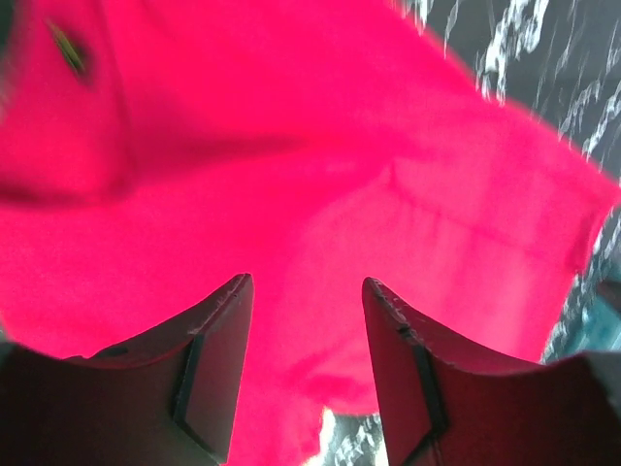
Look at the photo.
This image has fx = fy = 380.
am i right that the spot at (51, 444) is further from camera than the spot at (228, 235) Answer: No
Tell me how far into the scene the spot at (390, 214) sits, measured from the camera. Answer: 30.3 centimeters
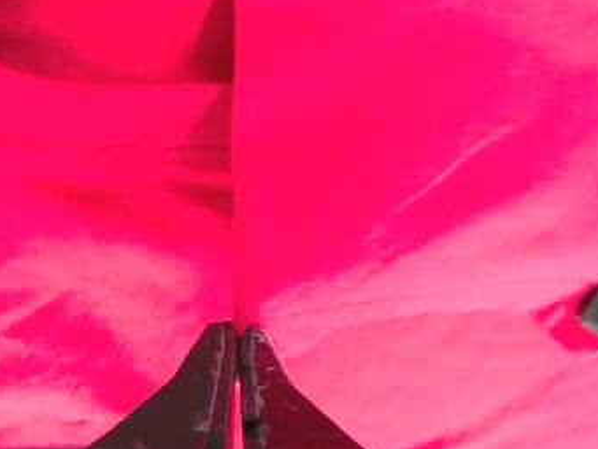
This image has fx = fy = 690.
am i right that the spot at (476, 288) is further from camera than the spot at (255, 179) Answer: Yes
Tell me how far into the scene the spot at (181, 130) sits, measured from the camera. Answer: 16.1 centimeters
